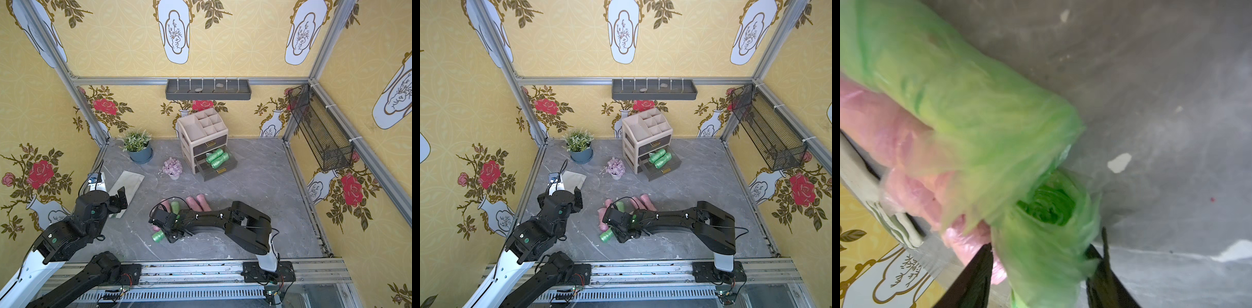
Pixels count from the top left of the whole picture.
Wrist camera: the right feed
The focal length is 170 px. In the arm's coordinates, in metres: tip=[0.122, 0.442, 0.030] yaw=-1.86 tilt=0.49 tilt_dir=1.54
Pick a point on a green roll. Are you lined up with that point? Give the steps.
Green roll: at (1048, 240)
Where the gripper would land: (1034, 253)
Offset right in the picture ≈ 0.010 m
Offset up in the picture ≈ 0.029 m
Picture right, in the arm's axes = (cos(yaw), sin(yaw)) = (cos(-1.86), sin(-1.86)) = (-0.285, -0.958)
Picture up, in the arm's axes = (-sin(yaw), cos(yaw)) = (0.958, -0.285)
Move = offset right × picture right + offset up × picture up = 0.010 × (-0.285, -0.958) + 0.029 × (0.958, -0.285) = (0.025, -0.018) m
New position = tip + move = (0.122, 0.442) + (0.025, -0.018) = (0.147, 0.424) m
Length of the move = √(0.025² + (-0.018)²) = 0.031 m
Lined up (within 0.02 m)? 0.031 ≥ 0.02, so no
